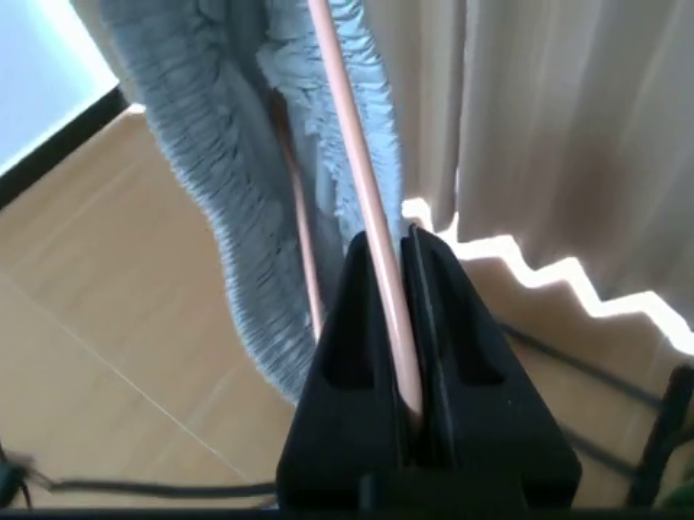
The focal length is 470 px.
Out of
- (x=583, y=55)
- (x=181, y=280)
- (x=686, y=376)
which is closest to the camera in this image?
(x=583, y=55)

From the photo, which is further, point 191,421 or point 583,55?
point 191,421

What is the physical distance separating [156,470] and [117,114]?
1363 millimetres

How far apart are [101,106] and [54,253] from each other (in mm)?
635

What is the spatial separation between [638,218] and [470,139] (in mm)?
353

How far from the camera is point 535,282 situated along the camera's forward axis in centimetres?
109.9

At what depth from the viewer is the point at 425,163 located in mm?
1082

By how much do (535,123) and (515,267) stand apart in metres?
0.401

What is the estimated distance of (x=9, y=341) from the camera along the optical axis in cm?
135.5

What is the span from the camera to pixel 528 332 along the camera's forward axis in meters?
1.043

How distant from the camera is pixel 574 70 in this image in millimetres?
708

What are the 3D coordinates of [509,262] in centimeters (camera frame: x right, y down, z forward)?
(39.5, 0.5, 112.8)

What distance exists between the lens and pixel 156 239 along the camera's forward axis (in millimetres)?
1437

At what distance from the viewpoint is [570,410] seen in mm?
957

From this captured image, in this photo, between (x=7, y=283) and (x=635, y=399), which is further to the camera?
(x=7, y=283)

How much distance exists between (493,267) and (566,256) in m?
0.165

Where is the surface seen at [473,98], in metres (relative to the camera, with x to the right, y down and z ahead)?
(0.232, -0.295, 0.853)

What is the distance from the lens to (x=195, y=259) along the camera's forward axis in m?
1.367

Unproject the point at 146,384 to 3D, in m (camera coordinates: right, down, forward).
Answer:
(-0.502, 0.315, 1.198)

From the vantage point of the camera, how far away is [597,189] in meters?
0.867

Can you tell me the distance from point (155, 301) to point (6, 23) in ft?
3.336

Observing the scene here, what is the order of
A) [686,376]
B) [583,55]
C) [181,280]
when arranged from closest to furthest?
[583,55] → [686,376] → [181,280]

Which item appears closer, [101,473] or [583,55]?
[583,55]
